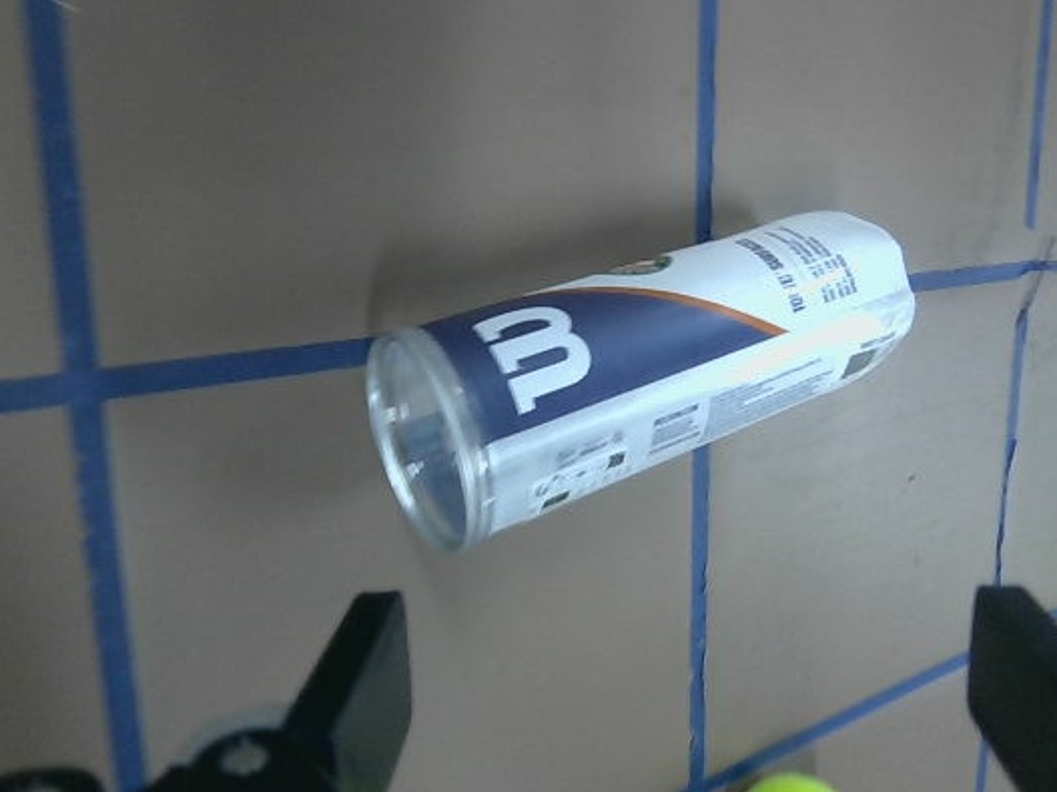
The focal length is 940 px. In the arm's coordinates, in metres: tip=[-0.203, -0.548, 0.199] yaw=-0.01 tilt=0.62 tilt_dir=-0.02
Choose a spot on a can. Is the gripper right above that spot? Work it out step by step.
Can: at (520, 406)
Spot straight below the gripper: (325, 400)
Gap right in the picture ≈ 0.038 m
Gap up in the picture ≈ 0.005 m
Picture right, in the arm's axes = (cos(yaw), sin(yaw)) = (cos(-0.01), sin(-0.01)) = (1.000, -0.010)
Picture up, in the arm's axes = (-sin(yaw), cos(yaw)) = (0.010, 1.000)
Move = gap right × picture right + gap up × picture up = 0.038 × (1.000, -0.010) + 0.005 × (0.010, 1.000) = (0.038, 0.005) m
Target = tip + move = (-0.203, -0.548) + (0.038, 0.005) = (-0.165, -0.543) m
Distance to move = √(0.038² + 0.005²) = 0.038 m
Lined up (within 0.02 m)? 0.038 ≥ 0.02, so no
